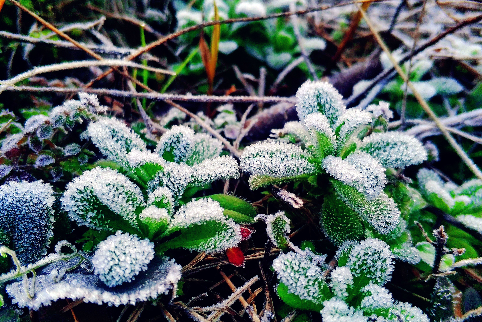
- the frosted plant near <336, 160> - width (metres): 0.04
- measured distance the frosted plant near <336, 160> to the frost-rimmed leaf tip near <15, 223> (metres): 0.08
